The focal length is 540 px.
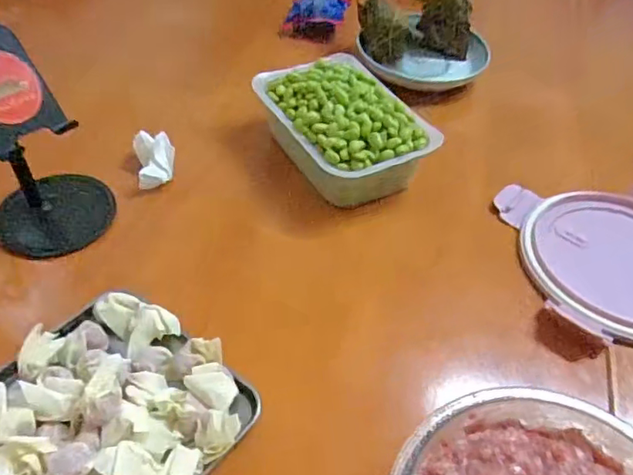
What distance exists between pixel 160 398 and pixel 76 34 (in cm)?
59.2

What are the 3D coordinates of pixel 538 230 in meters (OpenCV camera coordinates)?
(0.204, -0.007, 0.505)

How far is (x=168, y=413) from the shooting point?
33.9 centimetres

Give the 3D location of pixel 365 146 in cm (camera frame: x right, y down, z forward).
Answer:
(4.2, -7.7, 46.6)

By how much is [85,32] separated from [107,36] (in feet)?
0.102

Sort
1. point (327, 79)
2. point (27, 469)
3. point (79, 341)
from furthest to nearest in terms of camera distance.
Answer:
point (327, 79), point (79, 341), point (27, 469)

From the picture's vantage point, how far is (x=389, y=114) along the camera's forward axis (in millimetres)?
489

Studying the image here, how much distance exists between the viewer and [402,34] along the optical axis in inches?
25.66

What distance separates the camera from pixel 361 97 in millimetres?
503

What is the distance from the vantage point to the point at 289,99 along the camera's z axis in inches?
20.36

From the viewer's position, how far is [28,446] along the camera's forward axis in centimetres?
30.3

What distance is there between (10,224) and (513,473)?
414mm

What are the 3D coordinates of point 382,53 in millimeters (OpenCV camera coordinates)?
(78, -219, 659)

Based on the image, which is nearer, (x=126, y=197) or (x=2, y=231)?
(x=2, y=231)

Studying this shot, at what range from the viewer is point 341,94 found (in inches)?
19.79

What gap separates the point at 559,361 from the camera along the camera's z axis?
406 millimetres

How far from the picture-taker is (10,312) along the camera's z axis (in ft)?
1.358

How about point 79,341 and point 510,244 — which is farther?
point 510,244

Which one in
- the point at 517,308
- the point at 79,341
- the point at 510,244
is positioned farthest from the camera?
the point at 510,244

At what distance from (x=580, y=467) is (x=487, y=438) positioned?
0.162 ft

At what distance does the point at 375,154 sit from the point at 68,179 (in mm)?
275

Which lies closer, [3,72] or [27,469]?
[27,469]

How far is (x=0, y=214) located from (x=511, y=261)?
1.411 feet
